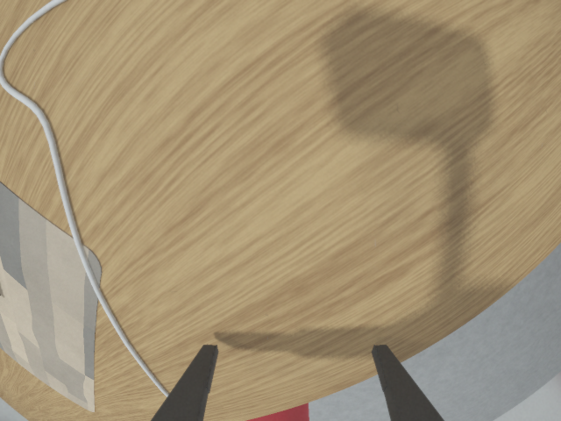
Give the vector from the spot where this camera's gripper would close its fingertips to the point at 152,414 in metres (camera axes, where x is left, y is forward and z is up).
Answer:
(0.132, 0.066, -0.125)

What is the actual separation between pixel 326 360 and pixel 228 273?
8.3 cm

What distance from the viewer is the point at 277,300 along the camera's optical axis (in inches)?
4.91

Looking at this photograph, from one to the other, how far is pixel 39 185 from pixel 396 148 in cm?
17.0

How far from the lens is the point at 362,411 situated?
1.50 m

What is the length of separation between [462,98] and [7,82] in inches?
8.50

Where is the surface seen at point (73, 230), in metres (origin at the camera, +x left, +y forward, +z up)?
(0.104, 0.109, -0.010)

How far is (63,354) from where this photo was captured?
0.16 meters

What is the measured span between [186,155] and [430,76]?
9.8 cm

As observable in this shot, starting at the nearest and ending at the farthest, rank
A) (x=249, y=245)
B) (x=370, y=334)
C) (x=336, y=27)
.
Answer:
1. (x=336, y=27)
2. (x=249, y=245)
3. (x=370, y=334)

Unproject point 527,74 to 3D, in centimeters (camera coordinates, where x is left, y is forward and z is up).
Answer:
(-11.3, 7.8, 6.2)

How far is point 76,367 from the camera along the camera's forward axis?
0.558 ft

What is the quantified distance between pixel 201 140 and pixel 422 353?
1.62 metres

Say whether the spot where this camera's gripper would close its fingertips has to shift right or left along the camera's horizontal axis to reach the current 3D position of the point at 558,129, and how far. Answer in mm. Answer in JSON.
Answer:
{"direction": "right", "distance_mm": 138}

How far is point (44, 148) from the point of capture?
0.10 m

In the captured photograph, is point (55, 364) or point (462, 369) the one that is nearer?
point (55, 364)

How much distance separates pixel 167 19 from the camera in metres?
0.08

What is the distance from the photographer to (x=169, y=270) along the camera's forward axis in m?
0.12

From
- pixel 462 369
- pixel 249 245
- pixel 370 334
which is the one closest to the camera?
pixel 249 245

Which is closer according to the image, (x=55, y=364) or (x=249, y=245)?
(x=249, y=245)

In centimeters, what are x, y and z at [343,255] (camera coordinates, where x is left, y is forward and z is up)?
(-2.7, 11.4, -1.9)

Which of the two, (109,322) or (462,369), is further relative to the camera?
(462,369)

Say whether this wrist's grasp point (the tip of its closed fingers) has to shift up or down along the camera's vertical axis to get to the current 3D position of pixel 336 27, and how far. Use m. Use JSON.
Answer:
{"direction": "up", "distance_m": 0.136}

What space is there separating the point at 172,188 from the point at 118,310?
0.293 ft

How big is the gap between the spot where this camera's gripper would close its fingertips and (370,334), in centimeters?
4.2

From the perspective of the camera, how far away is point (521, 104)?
84mm

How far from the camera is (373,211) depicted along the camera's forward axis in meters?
0.11
